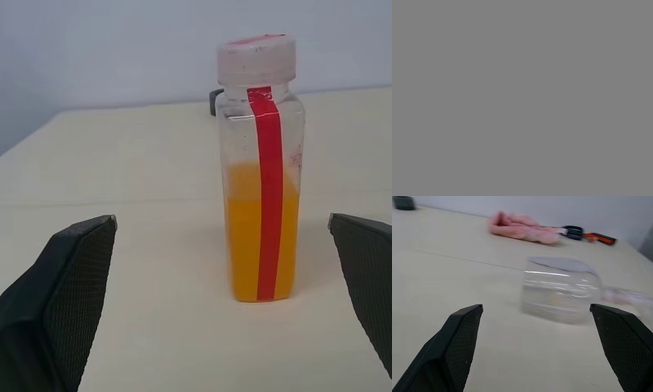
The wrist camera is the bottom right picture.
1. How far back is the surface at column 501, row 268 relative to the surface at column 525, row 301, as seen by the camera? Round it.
8 centimeters
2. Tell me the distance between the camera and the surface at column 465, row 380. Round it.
7 centimeters
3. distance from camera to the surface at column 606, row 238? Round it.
58 centimeters
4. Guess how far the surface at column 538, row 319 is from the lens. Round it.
20 centimeters
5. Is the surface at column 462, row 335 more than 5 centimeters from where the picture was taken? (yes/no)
yes
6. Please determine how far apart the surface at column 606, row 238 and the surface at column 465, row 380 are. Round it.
65 centimeters
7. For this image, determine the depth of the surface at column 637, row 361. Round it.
6 centimeters
